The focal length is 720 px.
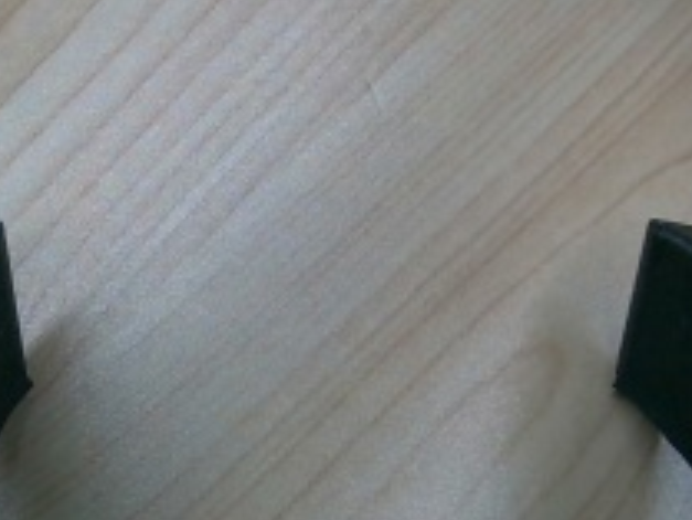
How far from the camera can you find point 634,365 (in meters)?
0.099

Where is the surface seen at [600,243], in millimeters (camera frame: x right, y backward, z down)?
(39, -114, -2)

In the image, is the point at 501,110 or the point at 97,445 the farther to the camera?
the point at 501,110

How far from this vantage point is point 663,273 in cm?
8.8

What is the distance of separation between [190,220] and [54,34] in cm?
4.4

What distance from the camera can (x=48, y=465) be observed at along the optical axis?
0.301ft

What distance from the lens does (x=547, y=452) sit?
0.100m

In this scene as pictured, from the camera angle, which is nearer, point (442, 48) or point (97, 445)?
point (97, 445)

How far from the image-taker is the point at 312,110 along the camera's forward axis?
11.9 cm

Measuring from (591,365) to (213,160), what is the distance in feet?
0.211

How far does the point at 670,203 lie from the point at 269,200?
63 mm

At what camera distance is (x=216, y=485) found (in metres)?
0.093

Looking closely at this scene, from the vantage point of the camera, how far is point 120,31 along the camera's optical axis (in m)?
0.123

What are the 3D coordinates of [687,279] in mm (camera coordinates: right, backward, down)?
(38, -84, 2)

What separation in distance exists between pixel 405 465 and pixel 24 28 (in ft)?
0.315

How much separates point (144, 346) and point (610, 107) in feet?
0.281

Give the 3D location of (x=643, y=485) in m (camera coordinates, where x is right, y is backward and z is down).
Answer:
(0.040, -0.099, 0.030)

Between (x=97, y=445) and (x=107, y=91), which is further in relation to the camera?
(x=107, y=91)

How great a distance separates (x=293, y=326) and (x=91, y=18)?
66mm

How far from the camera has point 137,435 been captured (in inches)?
3.73

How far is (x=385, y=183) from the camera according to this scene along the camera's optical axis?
4.52 inches
